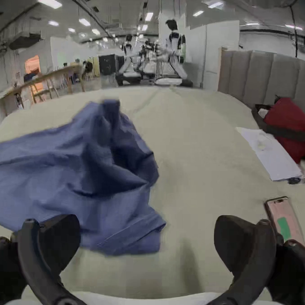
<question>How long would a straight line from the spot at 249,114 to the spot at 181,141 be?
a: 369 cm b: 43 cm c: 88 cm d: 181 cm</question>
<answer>b: 43 cm</answer>
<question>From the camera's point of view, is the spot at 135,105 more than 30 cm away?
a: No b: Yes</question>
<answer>b: Yes</answer>
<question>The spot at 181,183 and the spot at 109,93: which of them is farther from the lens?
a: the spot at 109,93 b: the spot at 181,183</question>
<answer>a: the spot at 109,93</answer>
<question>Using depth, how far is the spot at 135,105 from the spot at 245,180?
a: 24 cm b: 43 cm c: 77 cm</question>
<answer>b: 43 cm</answer>
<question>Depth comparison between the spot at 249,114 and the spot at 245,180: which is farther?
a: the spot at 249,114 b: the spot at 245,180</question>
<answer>a: the spot at 249,114</answer>
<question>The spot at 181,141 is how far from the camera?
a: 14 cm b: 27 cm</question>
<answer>b: 27 cm</answer>
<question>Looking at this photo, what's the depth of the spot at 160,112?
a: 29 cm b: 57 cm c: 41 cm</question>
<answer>c: 41 cm</answer>
